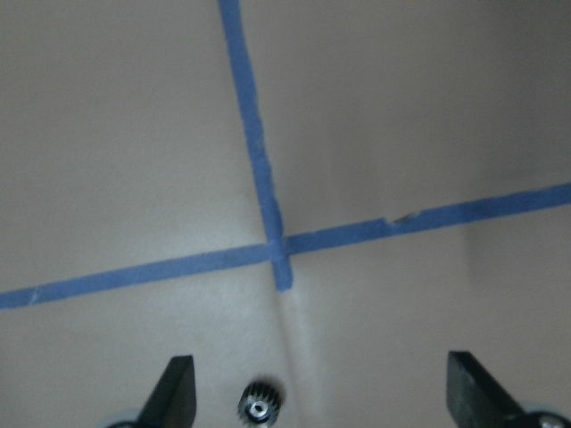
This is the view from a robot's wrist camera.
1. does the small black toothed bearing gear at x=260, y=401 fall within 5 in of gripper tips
yep
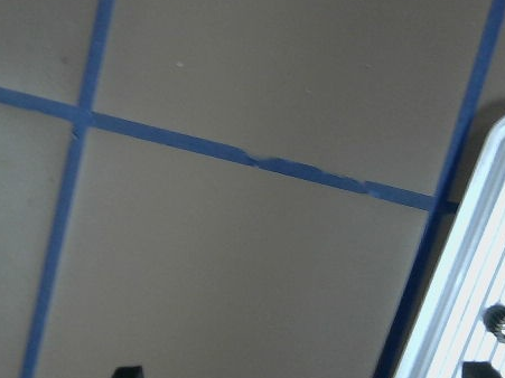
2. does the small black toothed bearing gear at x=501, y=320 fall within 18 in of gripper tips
yep
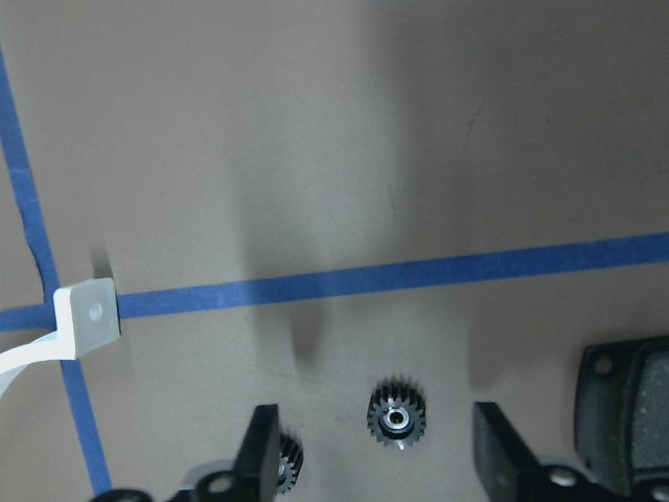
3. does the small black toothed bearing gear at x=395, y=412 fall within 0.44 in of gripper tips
nope
